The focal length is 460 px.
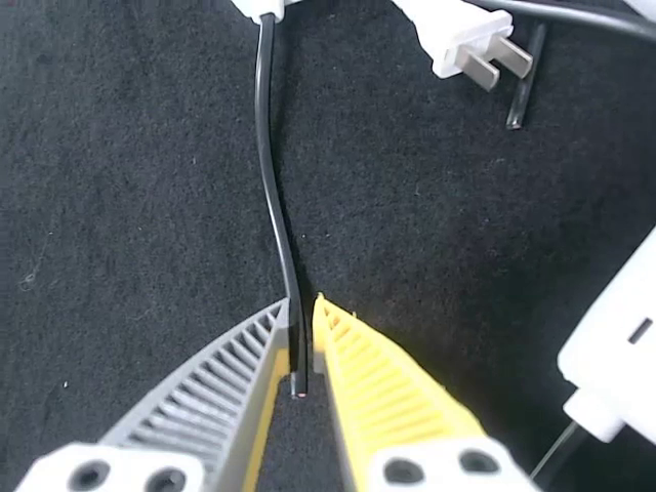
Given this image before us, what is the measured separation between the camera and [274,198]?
0.130 meters

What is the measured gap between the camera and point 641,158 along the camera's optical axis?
99mm

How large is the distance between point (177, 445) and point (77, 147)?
12.4 cm

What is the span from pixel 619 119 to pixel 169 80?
12.8 centimetres

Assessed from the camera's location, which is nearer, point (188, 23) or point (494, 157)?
point (494, 157)

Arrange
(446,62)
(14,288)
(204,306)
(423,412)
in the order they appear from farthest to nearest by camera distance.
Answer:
1. (14,288)
2. (204,306)
3. (446,62)
4. (423,412)

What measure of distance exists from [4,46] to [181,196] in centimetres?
11.7

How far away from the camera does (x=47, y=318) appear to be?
156 millimetres

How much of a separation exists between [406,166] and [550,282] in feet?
0.142

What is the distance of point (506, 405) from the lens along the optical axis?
3.99 inches

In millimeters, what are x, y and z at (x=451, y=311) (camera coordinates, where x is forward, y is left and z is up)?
(108, -29, -15)

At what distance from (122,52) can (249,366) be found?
0.124 meters

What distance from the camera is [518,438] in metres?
0.100

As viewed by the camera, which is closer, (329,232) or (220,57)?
(329,232)

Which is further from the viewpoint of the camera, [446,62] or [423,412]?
[446,62]

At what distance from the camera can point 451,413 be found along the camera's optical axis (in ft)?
0.275

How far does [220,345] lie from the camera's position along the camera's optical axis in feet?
0.332

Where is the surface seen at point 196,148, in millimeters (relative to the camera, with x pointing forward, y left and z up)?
(143, 40, 30)

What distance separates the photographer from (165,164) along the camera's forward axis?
147 mm

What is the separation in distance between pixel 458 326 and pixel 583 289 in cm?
2.7

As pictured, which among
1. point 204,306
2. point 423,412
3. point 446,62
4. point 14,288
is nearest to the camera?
point 423,412

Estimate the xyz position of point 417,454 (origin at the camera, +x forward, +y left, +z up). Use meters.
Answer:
(0.073, -0.014, -0.033)

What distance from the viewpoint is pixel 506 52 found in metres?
0.105
